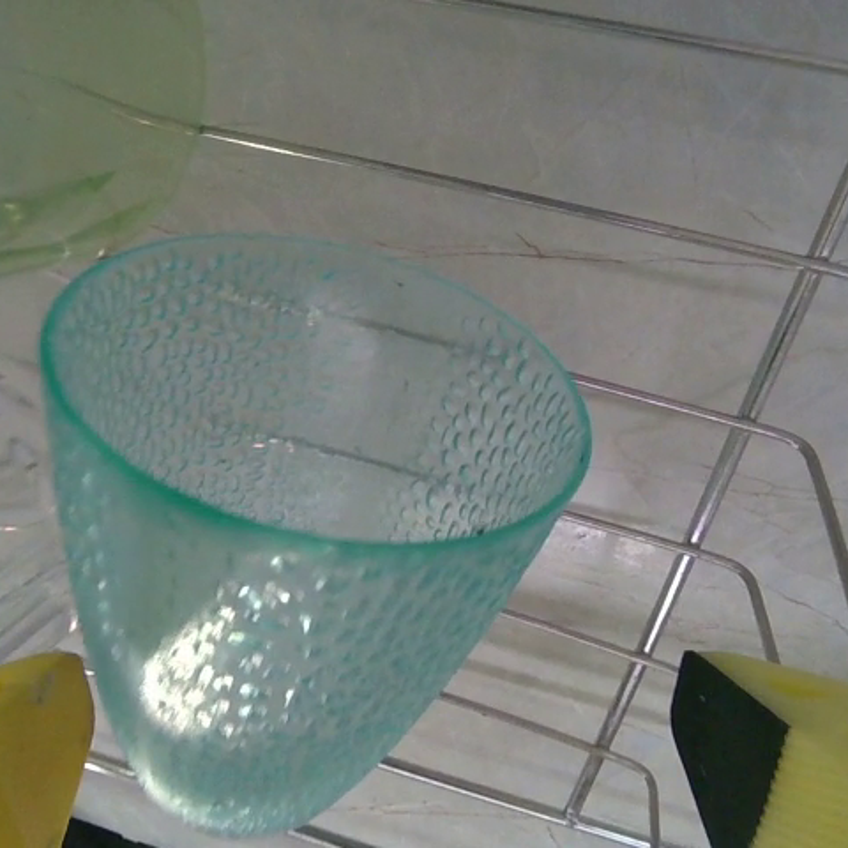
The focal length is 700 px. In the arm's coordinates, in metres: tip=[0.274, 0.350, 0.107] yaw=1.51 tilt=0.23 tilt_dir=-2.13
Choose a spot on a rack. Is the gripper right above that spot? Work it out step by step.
Rack: pixel (813, 265)
Going straight down, the gripper lands at: (441, 478)
Gap right in the image ≈ 0.075 m
Gap up in the image ≈ 0.046 m
Image right, in the arm's axes = (cos(yaw), sin(yaw)) = (cos(1.51), sin(1.51)) = (0.061, 0.998)
Image up, in the arm's axes = (-sin(yaw), cos(yaw)) = (-0.998, 0.061)
Move = gap right * image right + gap up * image up = 0.075 * (0.061, 0.998) + 0.046 * (-0.998, 0.061) = (-0.041, 0.078) m
New position = tip + move = (0.274, 0.350) + (-0.041, 0.078) = (0.233, 0.428) m
Distance to move = sqrt((-0.041)^2 + 0.078^2) = 0.088 m
Lined up (within 0.02 m)? 0.088 >= 0.02, so no
